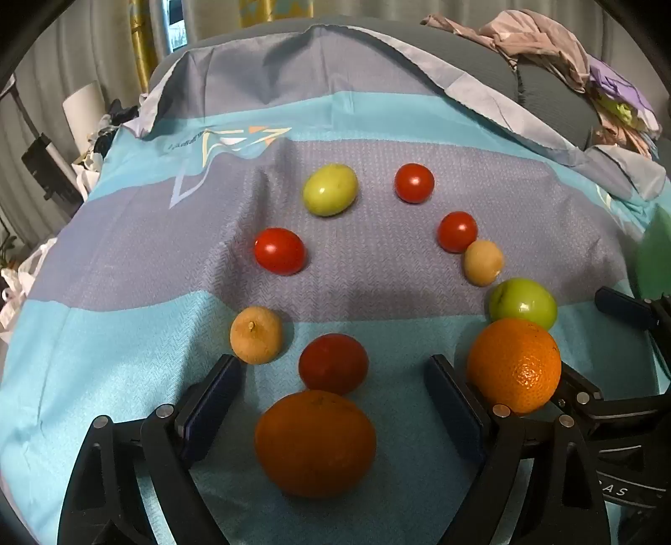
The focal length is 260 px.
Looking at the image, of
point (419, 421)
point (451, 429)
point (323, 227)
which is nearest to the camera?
point (451, 429)

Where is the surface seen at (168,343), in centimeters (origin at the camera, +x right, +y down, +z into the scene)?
(-7.3, 2.4, 9.5)

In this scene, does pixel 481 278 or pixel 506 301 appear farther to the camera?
pixel 481 278

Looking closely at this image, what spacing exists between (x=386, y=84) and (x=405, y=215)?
0.32m

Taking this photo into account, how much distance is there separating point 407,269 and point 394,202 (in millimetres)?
65

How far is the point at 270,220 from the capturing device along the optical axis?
152mm

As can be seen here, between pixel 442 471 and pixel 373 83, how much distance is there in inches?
18.81

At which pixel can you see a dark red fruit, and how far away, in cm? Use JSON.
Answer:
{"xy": [333, 362], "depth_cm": 9.6}

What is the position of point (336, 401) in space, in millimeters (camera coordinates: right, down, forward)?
(1, 38, 80)

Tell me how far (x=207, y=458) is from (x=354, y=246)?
0.460 ft

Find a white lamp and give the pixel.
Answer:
[84, 113]

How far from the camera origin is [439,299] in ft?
0.44

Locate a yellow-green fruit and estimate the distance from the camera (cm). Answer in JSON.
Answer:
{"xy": [330, 190], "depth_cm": 15.3}

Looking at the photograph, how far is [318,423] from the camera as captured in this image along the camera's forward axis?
0.07 m

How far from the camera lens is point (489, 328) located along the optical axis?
95mm

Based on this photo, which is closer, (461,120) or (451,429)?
(451,429)

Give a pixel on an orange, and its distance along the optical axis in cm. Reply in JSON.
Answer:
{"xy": [314, 442], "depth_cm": 6.6}

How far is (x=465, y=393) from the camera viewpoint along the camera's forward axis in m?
0.08

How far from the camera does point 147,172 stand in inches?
9.31

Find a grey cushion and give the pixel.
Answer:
(503, 76)

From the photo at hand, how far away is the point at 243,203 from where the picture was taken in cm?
14.3

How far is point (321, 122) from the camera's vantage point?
0.951ft
